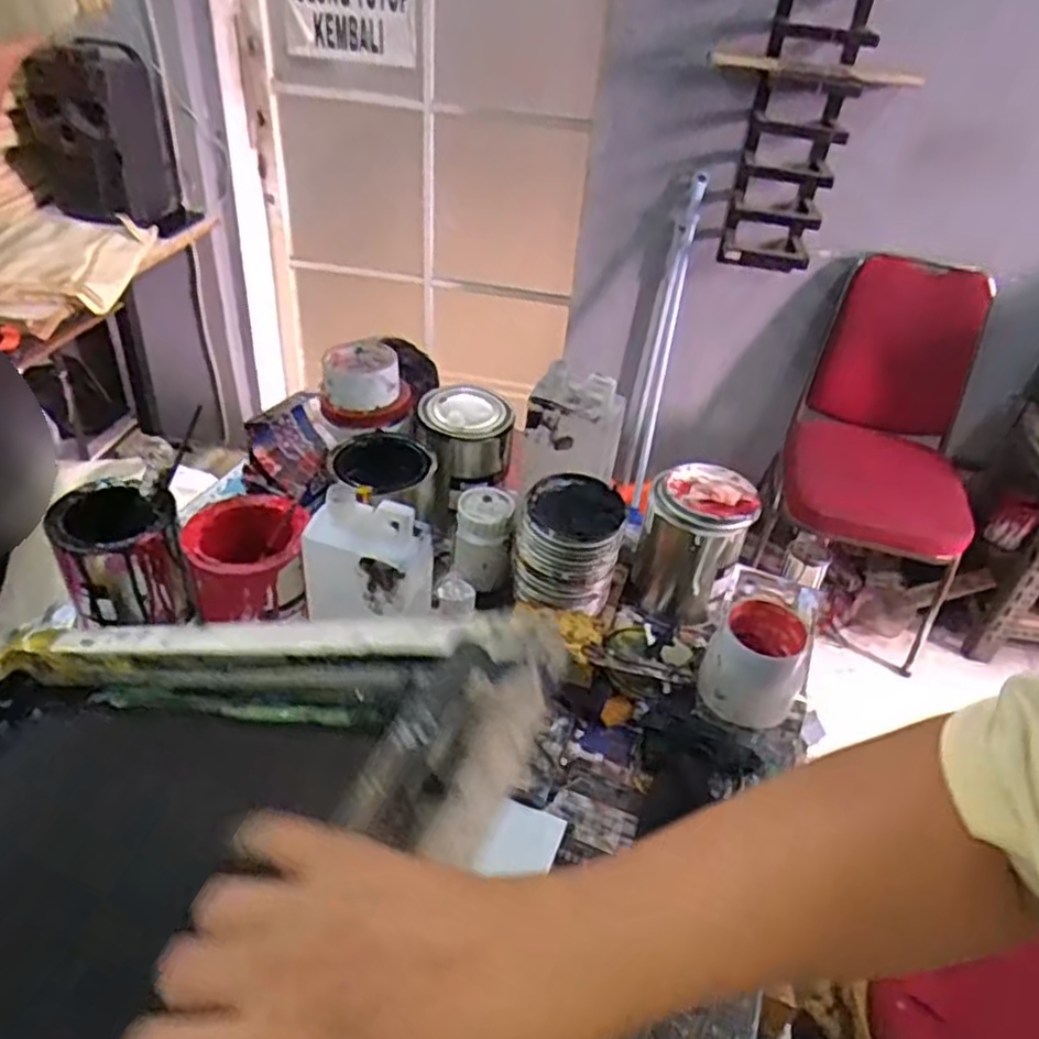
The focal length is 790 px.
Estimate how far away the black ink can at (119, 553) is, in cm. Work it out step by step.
Opposite edges: (51, 549), (181, 549)
True size: about 12.5 cm
Size in the image = 181 - 51 = 130 px
Distance = focal length * true size / size in the image = 790 * 12.5 / 130 = 76.0 cm
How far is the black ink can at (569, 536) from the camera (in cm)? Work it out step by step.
Opposite edges: (569, 472), (569, 610)
True size: about 14.3 cm
Size in the image = 610 - 472 = 138 px
Distance = focal length * true size / size in the image = 790 * 14.3 / 138 = 81.9 cm
